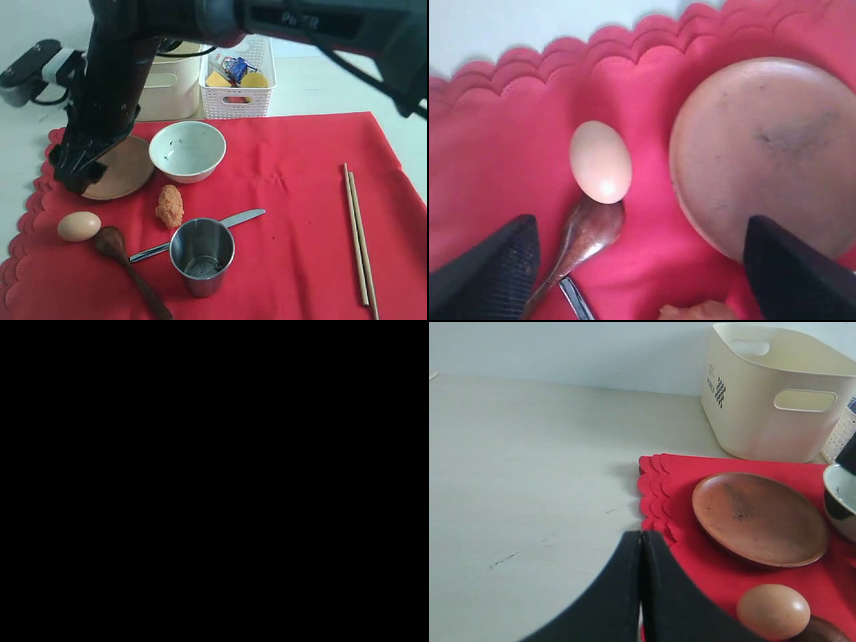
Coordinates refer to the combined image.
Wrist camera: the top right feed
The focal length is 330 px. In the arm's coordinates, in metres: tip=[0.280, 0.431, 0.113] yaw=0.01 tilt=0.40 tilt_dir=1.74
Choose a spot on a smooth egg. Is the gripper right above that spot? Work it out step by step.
Smooth egg: pixel (600, 162)
Where the gripper would land: (651, 198)
Gap right in the image: about -0.033 m
Gap up in the image: about 0.026 m
Image right, in the arm's axes = (cos(yaw), sin(yaw)) = (cos(0.01), sin(0.01)) = (1.000, 0.010)
Image up, in the arm's axes = (-sin(yaw), cos(yaw)) = (-0.010, 1.000)
Move = gap right * image right + gap up * image up = -0.033 * (1.000, 0.010) + 0.026 * (-0.010, 1.000) = (-0.033, 0.026) m
New position = tip + move = (0.280, 0.431) + (-0.033, 0.026) = (0.247, 0.457) m
Distance to move = sqrt((-0.033)^2 + 0.026^2) = 0.042 m
Lined up (within 0.02 m)? 0.042 >= 0.02, so no
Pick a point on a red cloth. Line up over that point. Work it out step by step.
Red cloth: pixel (509, 153)
Where the gripper would land: (651, 198)
Gap right in the image: about -0.109 m
Gap up in the image: about 0.031 m
Image right, in the arm's axes = (cos(yaw), sin(yaw)) = (cos(0.01), sin(0.01)) = (1.000, 0.010)
Image up, in the arm's axes = (-sin(yaw), cos(yaw)) = (-0.010, 1.000)
Move = gap right * image right + gap up * image up = -0.109 * (1.000, 0.010) + 0.031 * (-0.010, 1.000) = (-0.109, 0.030) m
New position = tip + move = (0.280, 0.431) + (-0.109, 0.030) = (0.171, 0.461) m
Distance to move = sqrt((-0.109)^2 + 0.030^2) = 0.113 m
Lined up to begin with (within 0.02 m)? 0.113 >= 0.02, so no
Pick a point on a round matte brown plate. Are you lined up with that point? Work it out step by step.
Round matte brown plate: pixel (769, 153)
Where the gripper would land: (651, 198)
Gap right in the image: about 0.086 m
Gap up in the image: about 0.034 m
Image right, in the arm's axes = (cos(yaw), sin(yaw)) = (cos(0.01), sin(0.01)) = (1.000, 0.010)
Image up, in the arm's axes = (-sin(yaw), cos(yaw)) = (-0.010, 1.000)
Move = gap right * image right + gap up * image up = 0.086 * (1.000, 0.010) + 0.034 * (-0.010, 1.000) = (0.086, 0.035) m
New position = tip + move = (0.280, 0.431) + (0.086, 0.035) = (0.366, 0.466) m
Distance to move = sqrt(0.086^2 + 0.035^2) = 0.093 m
Lined up (within 0.02 m)? 0.093 >= 0.02, so no
